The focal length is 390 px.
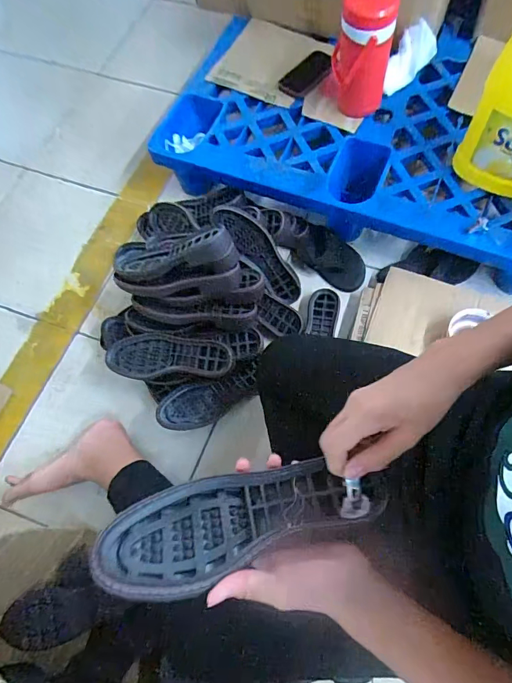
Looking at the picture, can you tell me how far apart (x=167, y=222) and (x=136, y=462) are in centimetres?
55.4

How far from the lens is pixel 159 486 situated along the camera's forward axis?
0.756m

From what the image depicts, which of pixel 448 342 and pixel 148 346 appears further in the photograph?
pixel 148 346

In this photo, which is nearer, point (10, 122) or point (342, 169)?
point (342, 169)

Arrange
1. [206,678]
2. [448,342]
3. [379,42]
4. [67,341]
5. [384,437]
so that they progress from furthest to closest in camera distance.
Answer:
[67,341], [379,42], [206,678], [448,342], [384,437]

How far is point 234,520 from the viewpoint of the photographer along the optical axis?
1.125ft

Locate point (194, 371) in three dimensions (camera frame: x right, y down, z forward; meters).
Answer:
(-0.116, 0.064, 0.788)

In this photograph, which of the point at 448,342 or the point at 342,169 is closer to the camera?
the point at 448,342

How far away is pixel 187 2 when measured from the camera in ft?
4.663

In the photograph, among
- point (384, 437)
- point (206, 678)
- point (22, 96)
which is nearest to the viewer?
point (384, 437)

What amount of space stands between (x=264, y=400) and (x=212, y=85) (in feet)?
2.846

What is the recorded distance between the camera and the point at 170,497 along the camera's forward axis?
0.344 m

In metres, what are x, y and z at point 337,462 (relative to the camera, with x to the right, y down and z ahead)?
(0.070, 0.103, 0.315)

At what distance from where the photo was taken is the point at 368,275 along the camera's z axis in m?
0.974

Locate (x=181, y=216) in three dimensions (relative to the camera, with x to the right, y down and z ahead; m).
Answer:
(-0.163, -0.276, 0.957)

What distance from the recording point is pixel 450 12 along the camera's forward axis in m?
1.055

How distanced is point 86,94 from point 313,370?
132.9 cm

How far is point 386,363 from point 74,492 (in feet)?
2.261

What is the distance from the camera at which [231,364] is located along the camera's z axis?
78.3 cm

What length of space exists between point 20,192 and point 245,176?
652 millimetres

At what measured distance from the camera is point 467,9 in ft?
3.469

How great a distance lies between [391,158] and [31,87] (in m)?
1.216

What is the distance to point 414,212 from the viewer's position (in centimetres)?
86.6
